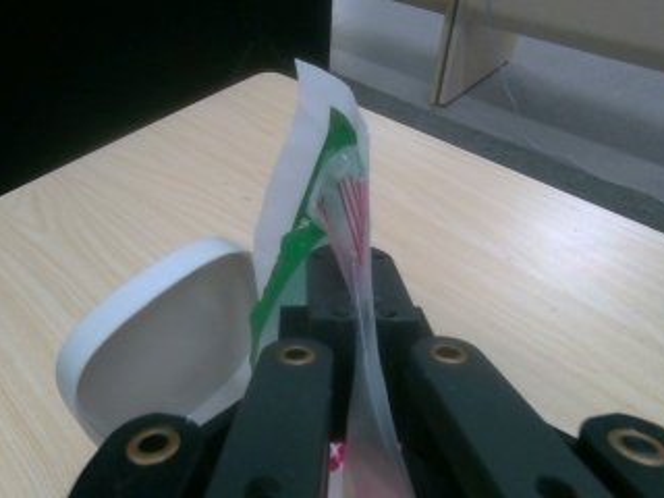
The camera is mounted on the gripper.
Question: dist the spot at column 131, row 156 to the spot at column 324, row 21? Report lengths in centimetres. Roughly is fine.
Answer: 87 cm

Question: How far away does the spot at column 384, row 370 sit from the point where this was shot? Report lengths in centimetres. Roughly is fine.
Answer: 8 cm

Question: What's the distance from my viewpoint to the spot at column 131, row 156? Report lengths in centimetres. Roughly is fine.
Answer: 48 cm

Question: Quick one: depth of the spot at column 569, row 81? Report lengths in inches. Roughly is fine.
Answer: 81 in

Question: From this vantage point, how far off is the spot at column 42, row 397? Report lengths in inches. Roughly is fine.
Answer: 11 in

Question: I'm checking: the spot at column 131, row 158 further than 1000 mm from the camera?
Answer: No

